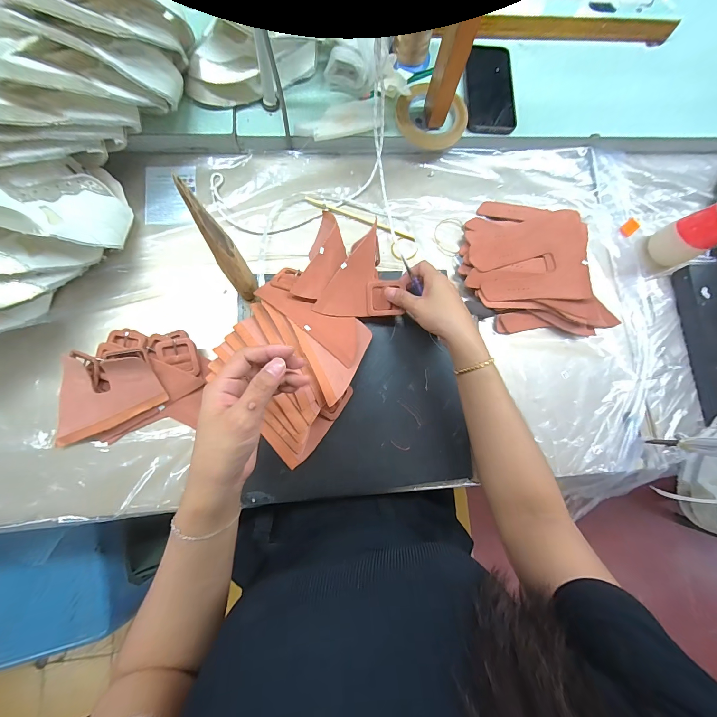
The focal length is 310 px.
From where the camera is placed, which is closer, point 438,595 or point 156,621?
point 438,595

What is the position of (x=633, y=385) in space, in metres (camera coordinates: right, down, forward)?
(0.417, 0.041, 0.476)

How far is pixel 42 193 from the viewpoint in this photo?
0.364 metres

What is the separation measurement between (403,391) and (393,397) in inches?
0.64

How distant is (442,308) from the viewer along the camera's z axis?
35.9cm

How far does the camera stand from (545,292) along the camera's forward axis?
456 millimetres

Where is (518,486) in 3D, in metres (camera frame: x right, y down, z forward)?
(0.167, 0.134, 0.328)

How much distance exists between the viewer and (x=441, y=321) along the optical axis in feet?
1.167

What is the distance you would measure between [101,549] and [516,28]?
1.230m

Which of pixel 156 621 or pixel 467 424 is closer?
pixel 156 621

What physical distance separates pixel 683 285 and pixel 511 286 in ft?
0.972

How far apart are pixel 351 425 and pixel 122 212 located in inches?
17.15

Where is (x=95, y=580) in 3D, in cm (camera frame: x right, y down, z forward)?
(-51.6, 43.6, 61.6)

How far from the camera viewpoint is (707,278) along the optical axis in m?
0.489

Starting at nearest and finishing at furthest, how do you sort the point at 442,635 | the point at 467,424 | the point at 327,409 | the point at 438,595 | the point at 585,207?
the point at 442,635
the point at 438,595
the point at 467,424
the point at 327,409
the point at 585,207

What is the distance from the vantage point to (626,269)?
52.0cm

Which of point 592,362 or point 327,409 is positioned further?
point 592,362

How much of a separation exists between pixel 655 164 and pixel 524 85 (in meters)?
0.271

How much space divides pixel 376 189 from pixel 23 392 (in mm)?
580

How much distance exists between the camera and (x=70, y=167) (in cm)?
40.0

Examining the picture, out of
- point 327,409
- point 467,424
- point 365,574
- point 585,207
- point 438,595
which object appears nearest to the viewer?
point 438,595

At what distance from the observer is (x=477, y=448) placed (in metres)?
0.364

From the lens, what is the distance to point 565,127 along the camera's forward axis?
527mm
